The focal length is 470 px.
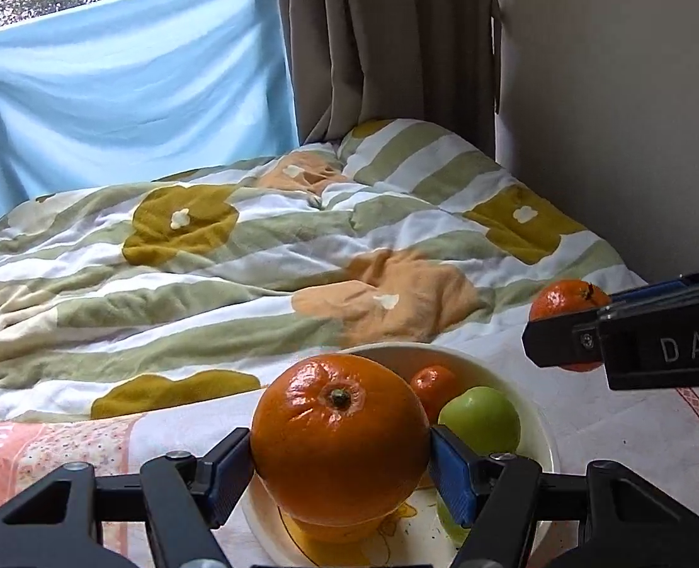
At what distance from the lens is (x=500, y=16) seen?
118.1 cm

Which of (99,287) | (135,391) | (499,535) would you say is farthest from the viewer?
(99,287)

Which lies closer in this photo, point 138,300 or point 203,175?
point 138,300

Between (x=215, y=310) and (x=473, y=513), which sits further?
(x=215, y=310)

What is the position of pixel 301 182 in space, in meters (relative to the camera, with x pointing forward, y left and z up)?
(1.072, 0.109, 0.237)

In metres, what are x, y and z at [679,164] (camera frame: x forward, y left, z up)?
(0.757, -0.665, 0.259)

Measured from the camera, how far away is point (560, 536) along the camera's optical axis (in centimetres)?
24.1

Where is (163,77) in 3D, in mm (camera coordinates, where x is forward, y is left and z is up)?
(1254, 557, 642)

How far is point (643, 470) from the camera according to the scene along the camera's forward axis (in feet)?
0.892

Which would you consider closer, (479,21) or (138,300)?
(138,300)

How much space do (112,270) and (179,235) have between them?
0.152 meters

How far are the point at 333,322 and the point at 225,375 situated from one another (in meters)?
0.171

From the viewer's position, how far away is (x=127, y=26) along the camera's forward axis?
1133 mm

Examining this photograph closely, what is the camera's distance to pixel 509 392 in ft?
1.006

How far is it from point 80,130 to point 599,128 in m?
1.452

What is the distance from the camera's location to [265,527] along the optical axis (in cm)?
23.6

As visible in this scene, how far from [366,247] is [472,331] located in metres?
0.254

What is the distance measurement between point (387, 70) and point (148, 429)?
1079 mm

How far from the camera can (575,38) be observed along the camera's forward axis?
3.071 feet

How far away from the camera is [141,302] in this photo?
2.443 feet

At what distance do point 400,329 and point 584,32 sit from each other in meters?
0.864

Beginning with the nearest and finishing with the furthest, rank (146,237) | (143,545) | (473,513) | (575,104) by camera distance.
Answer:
(473,513) → (143,545) → (146,237) → (575,104)

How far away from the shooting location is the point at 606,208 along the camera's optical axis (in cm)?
101.2
